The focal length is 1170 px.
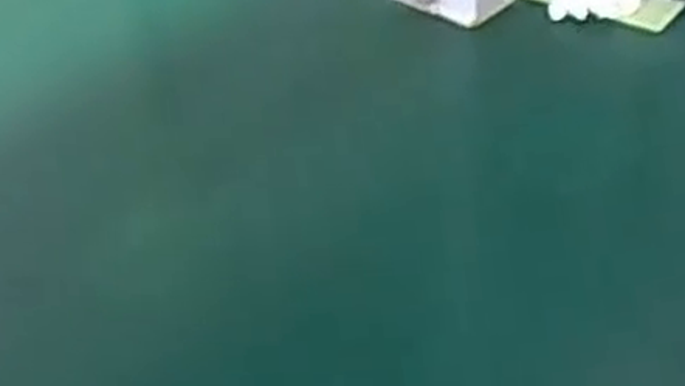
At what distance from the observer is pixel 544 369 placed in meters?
0.694

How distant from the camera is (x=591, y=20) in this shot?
2.036 ft

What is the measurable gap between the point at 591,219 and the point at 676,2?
0.426 feet

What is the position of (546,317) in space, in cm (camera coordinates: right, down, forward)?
(12.0, 7.3, 68.7)

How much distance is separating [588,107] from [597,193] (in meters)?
0.051

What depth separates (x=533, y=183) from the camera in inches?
26.20

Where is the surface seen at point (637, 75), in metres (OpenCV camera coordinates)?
(0.158, -0.063, 0.623)

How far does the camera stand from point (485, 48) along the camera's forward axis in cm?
64.2

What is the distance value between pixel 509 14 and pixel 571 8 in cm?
3.5

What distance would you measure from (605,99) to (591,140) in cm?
2.5

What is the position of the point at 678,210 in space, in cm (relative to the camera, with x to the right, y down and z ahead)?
(18.5, 0.9, 64.0)

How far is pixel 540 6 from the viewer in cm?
63.7

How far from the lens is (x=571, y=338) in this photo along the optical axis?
68.5cm

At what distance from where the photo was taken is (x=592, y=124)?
0.641 meters

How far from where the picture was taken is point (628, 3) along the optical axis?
614 mm

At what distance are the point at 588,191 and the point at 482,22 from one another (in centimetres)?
11.4

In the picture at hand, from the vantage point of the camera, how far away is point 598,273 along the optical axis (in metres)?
0.674

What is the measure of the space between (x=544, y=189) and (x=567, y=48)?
0.279ft
